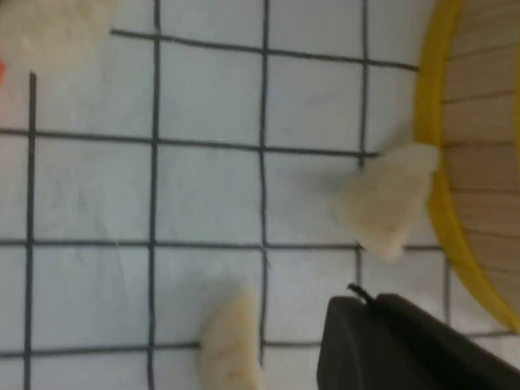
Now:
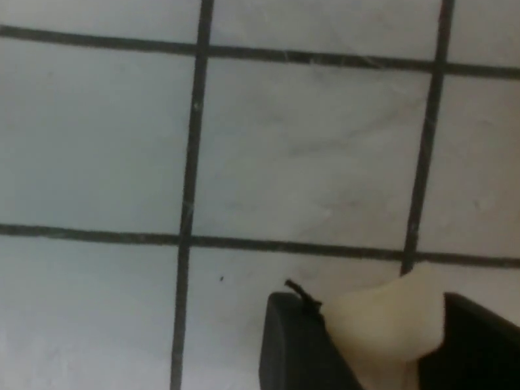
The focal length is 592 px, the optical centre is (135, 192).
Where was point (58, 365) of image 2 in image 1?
[202, 221]
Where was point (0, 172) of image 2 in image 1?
[173, 115]
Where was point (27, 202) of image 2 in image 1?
[186, 131]
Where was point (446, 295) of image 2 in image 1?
on the gripper
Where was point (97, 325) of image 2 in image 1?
[221, 198]
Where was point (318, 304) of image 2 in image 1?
on the gripper
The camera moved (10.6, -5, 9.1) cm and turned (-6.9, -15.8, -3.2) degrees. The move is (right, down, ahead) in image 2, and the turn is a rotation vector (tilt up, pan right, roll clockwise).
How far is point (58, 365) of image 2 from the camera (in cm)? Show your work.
Same point in image 1: (202, 221)
Lens distortion: small
Without the rotation = (202, 221) rotated by (6.9, 15.8, 3.2) degrees = (378, 157)
Disparity in x = 378 - 58 = 320 px
Pixels from centre = 378 - 135 = 243 px
Depth = (focal length * move right - pixels from centre * move ahead) / disparity = (592 * 10.6 - 243 * 9.1) / 320 = (6275.2 - 2211.3) / 320 = 4063.9 / 320 = 12.7 cm
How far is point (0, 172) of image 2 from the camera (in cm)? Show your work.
Same point in image 1: (173, 115)
Lens distortion: small
Without the rotation = (173, 115) rotated by (6.9, 15.8, 3.2) degrees = (354, 41)
Disparity in x = 354 - 0 = 354 px
Pixels from centre = 354 - 135 = 219 px
Depth = (focal length * move right - pixels from centre * move ahead) / disparity = (592 * 10.6 - 219 * 9.1) / 354 = (6275.2 - 1992.9) / 354 = 4282.3 / 354 = 12.1 cm
